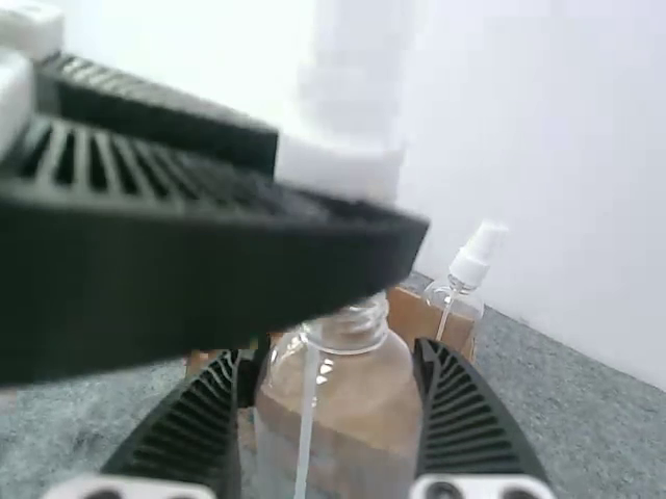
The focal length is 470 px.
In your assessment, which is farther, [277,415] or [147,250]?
[277,415]

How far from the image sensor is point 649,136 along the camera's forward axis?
382 mm

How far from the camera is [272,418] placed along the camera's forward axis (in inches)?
4.58

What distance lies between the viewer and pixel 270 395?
115 millimetres

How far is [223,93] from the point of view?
55.9 cm

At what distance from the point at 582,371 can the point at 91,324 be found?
0.444m

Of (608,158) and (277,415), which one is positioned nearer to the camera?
(277,415)

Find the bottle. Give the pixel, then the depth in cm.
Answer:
[322,416], 11.2 cm

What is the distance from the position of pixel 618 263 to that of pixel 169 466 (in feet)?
1.480

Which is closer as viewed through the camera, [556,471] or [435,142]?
[556,471]

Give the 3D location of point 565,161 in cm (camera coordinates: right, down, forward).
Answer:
(19.8, -7.9, 41.9)

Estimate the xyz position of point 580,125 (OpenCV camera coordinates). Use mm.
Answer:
(203, -107, 402)

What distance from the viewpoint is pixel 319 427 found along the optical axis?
112 mm

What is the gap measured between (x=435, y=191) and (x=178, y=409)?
1.393ft

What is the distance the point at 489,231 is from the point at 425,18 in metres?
0.240

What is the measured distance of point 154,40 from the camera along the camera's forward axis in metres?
0.575

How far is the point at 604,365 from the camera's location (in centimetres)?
43.4

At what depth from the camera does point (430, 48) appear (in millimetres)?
434
